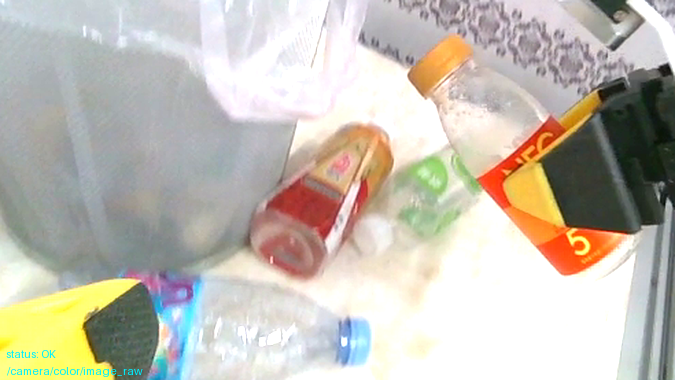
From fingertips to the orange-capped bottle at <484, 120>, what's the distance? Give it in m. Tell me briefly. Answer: It's 0.212 m.
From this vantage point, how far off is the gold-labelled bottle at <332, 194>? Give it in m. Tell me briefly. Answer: About 0.425 m from the camera.
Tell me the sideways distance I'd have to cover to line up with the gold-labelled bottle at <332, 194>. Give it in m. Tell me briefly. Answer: Roughly 0.070 m to the left for the gold-labelled bottle at <332, 194>.
